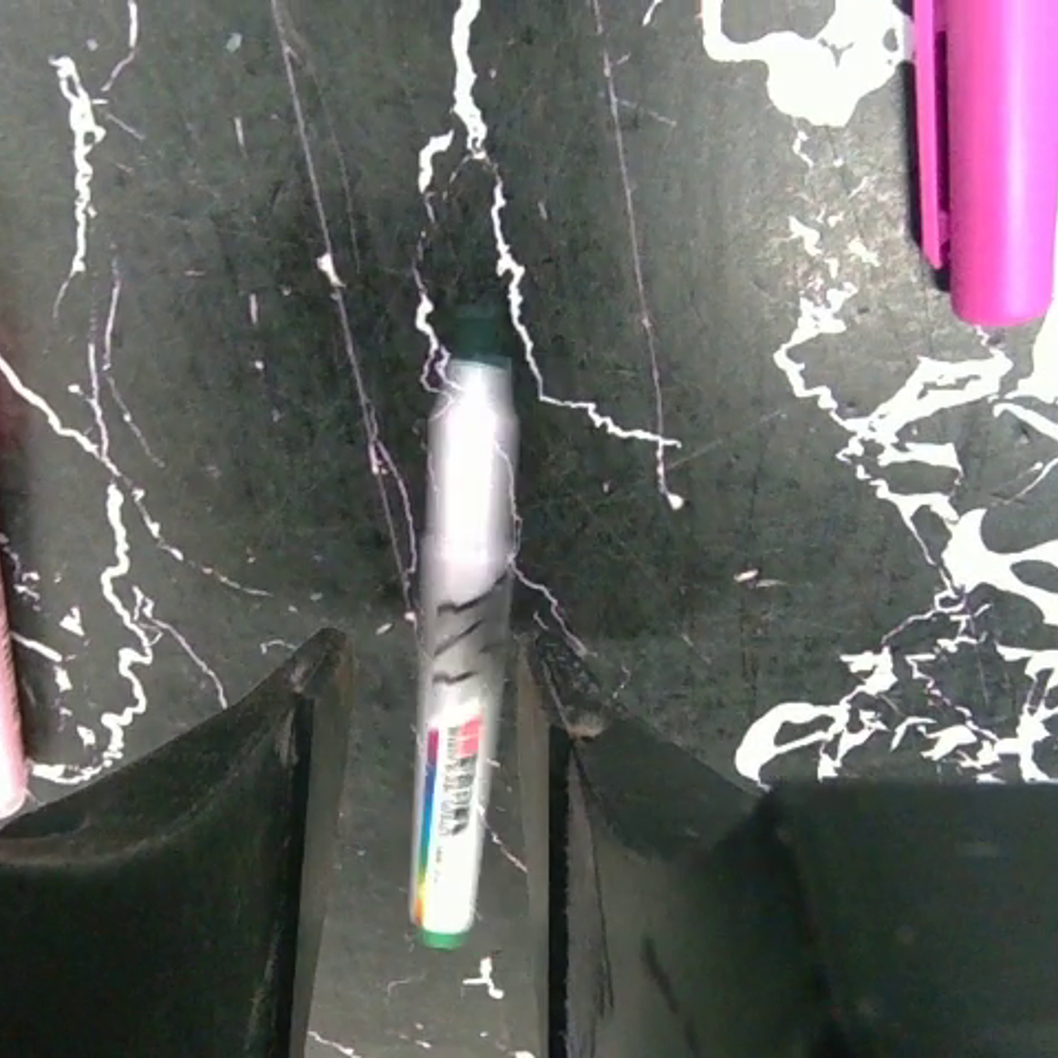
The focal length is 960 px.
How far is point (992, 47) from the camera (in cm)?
9.6
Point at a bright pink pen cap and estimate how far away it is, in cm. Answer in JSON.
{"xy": [995, 45], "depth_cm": 9.6}
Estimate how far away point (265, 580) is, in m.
0.158
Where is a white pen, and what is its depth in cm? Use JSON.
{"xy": [468, 541], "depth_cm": 13.8}
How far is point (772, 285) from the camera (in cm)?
12.2
